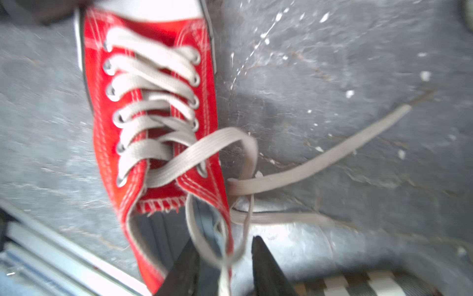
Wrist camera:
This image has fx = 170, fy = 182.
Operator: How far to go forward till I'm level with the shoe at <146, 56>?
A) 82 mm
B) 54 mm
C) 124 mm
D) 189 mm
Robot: B
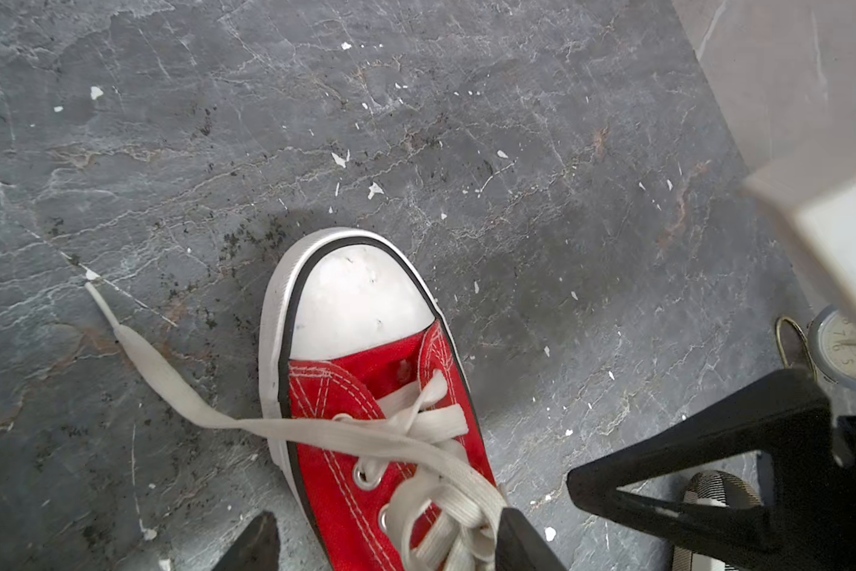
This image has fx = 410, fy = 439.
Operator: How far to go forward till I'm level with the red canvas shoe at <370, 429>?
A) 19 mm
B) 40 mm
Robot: B
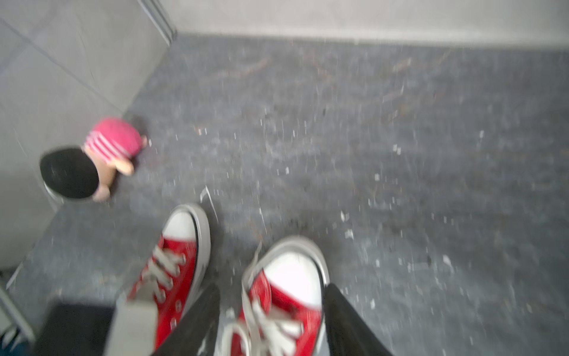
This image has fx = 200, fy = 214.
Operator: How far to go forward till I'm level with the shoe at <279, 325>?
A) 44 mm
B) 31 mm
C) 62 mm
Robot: C
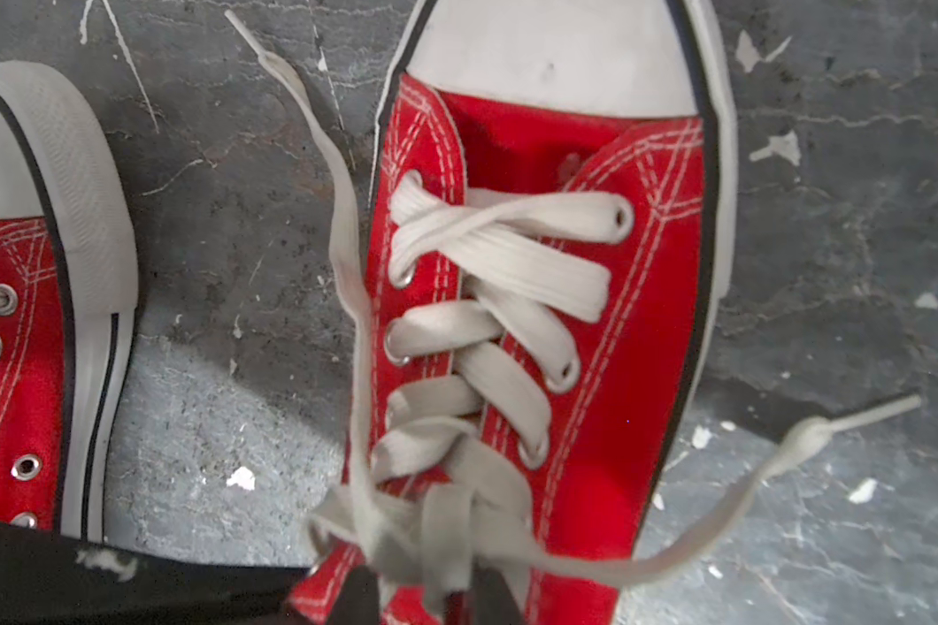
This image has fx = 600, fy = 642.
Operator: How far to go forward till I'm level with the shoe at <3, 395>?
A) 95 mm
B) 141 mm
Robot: A
